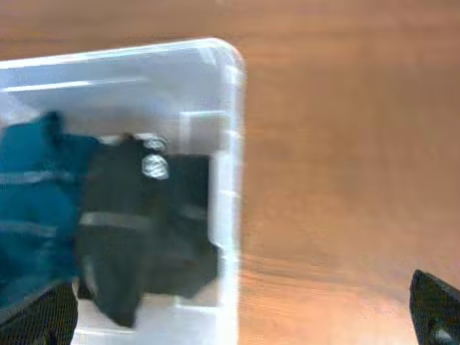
<question>lateral offset of the dark garment at <24, 243> from the gripper fingers?
a: 23.2 cm left
b: 23.2 cm right</question>
<answer>a</answer>
<question>lateral offset of the container at <164, 89> from the gripper fingers?
a: 7.6 cm left
b: 7.6 cm right</question>
<answer>a</answer>
<question>Question for the scene: gripper goes 17 cm ahead in its facing direction — is the dark garment at <24, 243> still beyond it?
a: No
b: Yes</question>
<answer>b</answer>
<question>Would the container at <164, 89> remain out ahead of the end effector after it moves 70 cm forward?
a: Yes
b: No</question>
<answer>b</answer>
